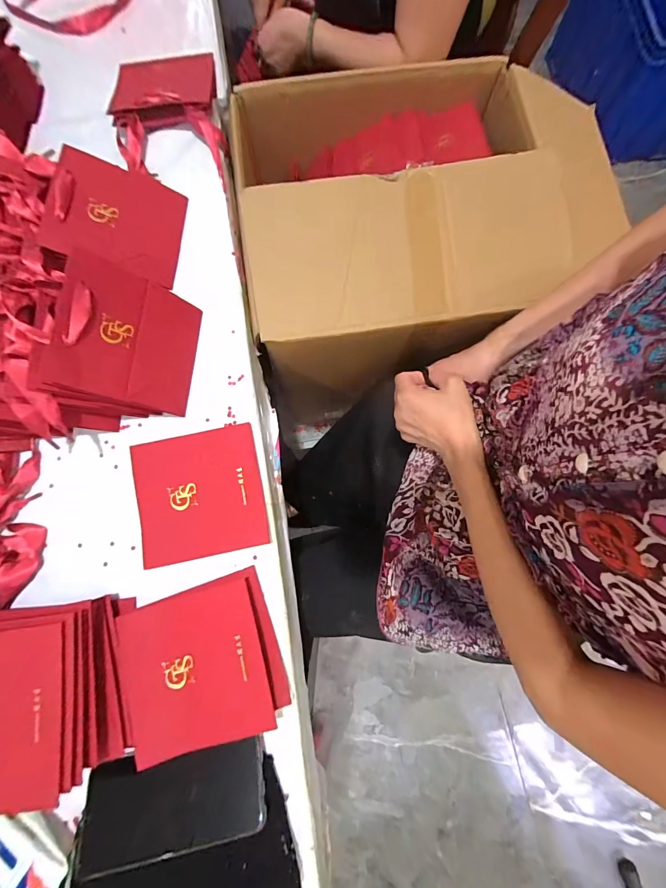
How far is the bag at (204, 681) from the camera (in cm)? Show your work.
Endpoints: (121, 690), (278, 643)
Actual size ≈ 16.5 cm
Size in pixels = √((278 - 121)² + (690 - 643)²) = 164 px
Focal length ≈ 350 px
Distance from the camera = focal length × actual size / size in pixels = 350 × 16.5 / 164 = 35.2 cm
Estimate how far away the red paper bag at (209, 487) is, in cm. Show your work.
Endpoints: (138, 507), (262, 482)
Actual size ≈ 14.3 cm
Size in pixels = √((262 - 138)² + (507 - 482)²) = 126 px
Distance from the camera = focal length × actual size / size in pixels = 350 × 14.3 / 126 = 39.7 cm
